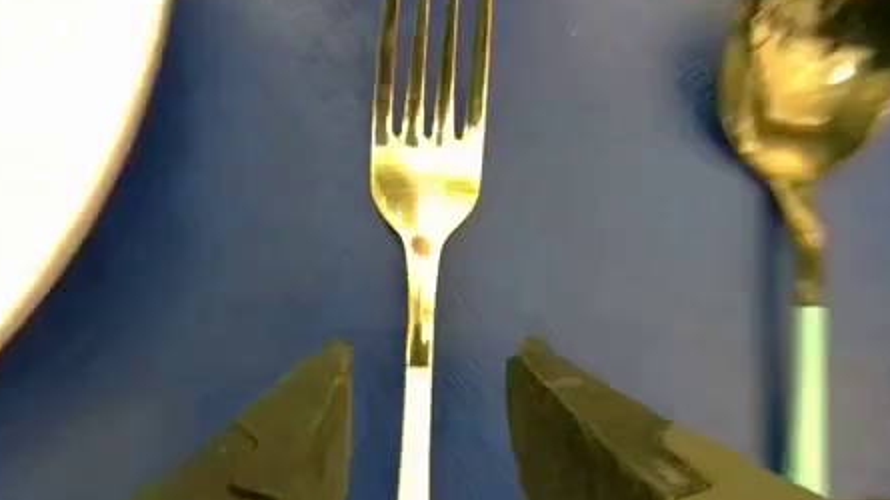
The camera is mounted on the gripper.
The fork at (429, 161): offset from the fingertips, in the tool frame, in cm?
0.1 to the left, 2.7 up, 4.0 forward
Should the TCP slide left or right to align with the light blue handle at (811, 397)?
right
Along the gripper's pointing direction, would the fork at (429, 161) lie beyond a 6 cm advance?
No
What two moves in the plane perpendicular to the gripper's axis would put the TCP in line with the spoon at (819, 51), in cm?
7.5 to the right, 5.0 up
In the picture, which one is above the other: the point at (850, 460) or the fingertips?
The fingertips
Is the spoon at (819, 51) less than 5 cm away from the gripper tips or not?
No
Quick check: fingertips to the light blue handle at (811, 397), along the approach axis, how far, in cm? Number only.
1.6
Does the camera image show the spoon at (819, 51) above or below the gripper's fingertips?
Above
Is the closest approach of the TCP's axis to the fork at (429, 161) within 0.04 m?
Yes
